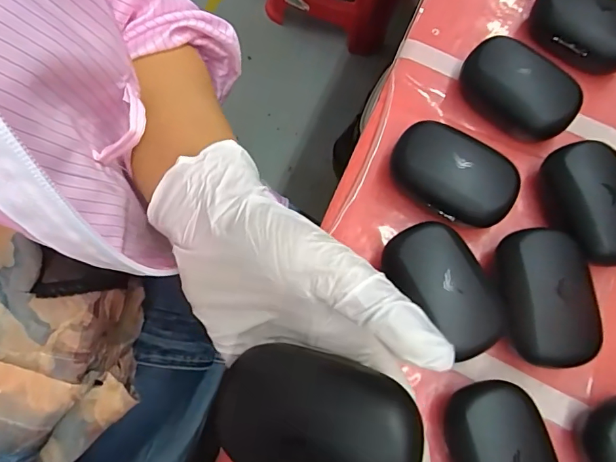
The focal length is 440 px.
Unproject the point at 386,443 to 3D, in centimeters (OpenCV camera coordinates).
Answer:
(3.0, 8.1, 16.8)

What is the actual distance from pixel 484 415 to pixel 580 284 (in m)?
0.100

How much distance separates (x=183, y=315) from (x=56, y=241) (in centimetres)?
20.1

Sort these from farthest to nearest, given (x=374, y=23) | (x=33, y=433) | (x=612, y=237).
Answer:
(x=374, y=23)
(x=612, y=237)
(x=33, y=433)

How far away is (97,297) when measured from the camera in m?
0.207

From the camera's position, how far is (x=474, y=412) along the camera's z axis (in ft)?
0.813

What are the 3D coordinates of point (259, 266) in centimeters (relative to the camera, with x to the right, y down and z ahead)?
(-1.9, 1.4, 17.6)

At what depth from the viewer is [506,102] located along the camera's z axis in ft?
1.052

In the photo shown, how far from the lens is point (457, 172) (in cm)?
29.0

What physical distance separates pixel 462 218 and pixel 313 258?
0.165 metres

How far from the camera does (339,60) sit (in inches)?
51.47

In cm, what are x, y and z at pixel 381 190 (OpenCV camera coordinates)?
(5.4, -3.0, 32.9)

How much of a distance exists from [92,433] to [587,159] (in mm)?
354

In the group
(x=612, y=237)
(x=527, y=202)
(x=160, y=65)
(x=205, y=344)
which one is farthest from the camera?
(x=205, y=344)

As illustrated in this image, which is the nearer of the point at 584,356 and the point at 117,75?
the point at 117,75

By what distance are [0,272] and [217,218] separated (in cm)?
8.4

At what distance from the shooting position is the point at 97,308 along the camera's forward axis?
0.210 m

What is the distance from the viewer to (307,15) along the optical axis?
1260mm

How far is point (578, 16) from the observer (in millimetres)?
335

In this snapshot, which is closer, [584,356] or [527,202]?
[584,356]

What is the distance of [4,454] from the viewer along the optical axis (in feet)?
0.606

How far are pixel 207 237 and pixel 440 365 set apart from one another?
4.23 inches

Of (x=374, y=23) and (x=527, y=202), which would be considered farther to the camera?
(x=374, y=23)
